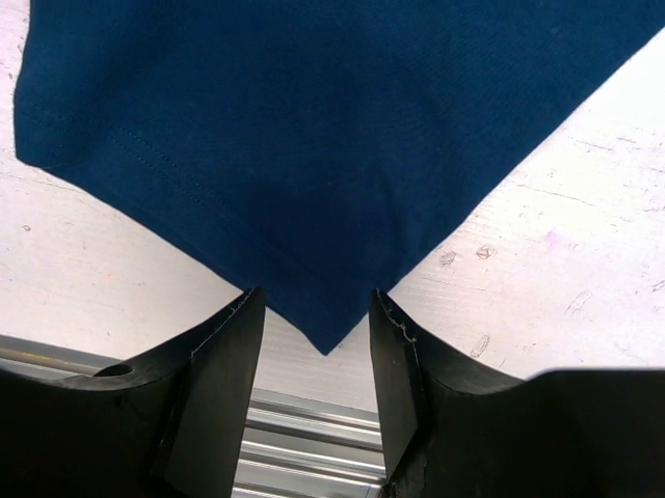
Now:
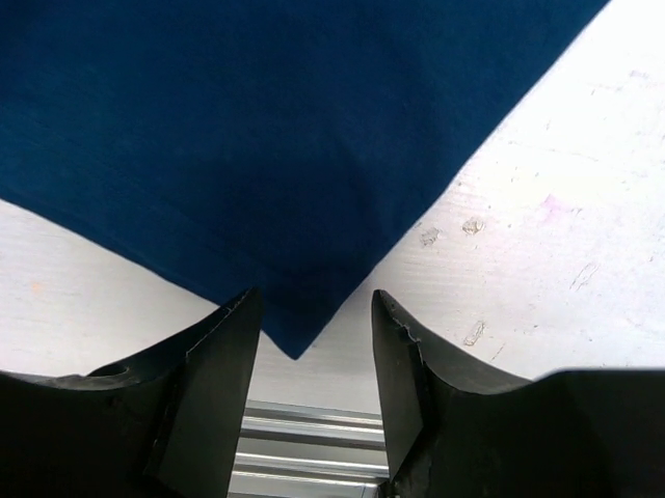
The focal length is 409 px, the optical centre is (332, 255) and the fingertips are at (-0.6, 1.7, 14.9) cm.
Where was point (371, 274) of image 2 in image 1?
[395, 287]
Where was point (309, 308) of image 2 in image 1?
[341, 311]
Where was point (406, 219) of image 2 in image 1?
[431, 242]
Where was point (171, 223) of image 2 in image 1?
[236, 230]
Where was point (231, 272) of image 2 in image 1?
[278, 275]
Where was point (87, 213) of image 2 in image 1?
[167, 216]
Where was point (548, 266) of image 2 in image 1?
[547, 291]
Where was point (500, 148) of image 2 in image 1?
[511, 189]
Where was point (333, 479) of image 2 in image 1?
[341, 477]
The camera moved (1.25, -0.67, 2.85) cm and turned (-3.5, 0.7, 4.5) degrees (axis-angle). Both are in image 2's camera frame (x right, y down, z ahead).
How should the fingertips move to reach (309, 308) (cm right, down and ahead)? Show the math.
In image 1: (341, 311)
Lens distortion: small
Corrected for the turn = (341, 311) rotated by (3.5, -0.7, -4.5) degrees = (339, 285)
Parallax in x = 339 - 309 = 30 px
Pixels from centre = 339 - 332 = 7 px
Depth = (focal length * move right - pixels from centre * move ahead) / parallax = (409 * 1.25 - 7 * 2.85) / 30 = (511.25 - 19.95) / 30 = 491.3 / 30 = 16.4 cm
Right of the camera = (x - centre x) * depth / focal length = (309 - 332) * 16.4 / 409 = -0.9 cm
Down from the camera = (y - centre y) * depth / focal length = (308 - 255) * 16.4 / 409 = 2.1 cm
Offset = (right, down, depth) - fingertips = (-0.9, 2.1, 16.4) - (-0.6, 1.7, 14.9) = (-0.3, 0.4, 1.5) cm
If I closed now, would that point be between the fingertips? maybe
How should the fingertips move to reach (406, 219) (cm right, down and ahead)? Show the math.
In image 1: (431, 242)
Lens distortion: small
Corrected for the turn = (431, 242) rotated by (3.5, -0.7, -4.5) degrees = (424, 209)
Parallax in x = 424 - 406 = 18 px
Pixels from centre = 424 - 332 = 92 px
Depth = (focal length * move right - pixels from centre * move ahead) / parallax = (409 * 1.25 - 92 * 2.85) / 18 = (511.25 - 262.2) / 18 = 249.05 / 18 = 13.8 cm
Right of the camera = (x - centre x) * depth / focal length = (406 - 332) * 13.8 / 409 = 2.5 cm
Down from the camera = (y - centre y) * depth / focal length = (219 - 255) * 13.8 / 409 = -1.2 cm
Offset = (right, down, depth) - fingertips = (2.5, -1.2, 13.8) - (-0.6, 1.7, 14.9) = (3.1, -2.9, -1.1) cm
If I closed now, would that point be between the fingertips? no
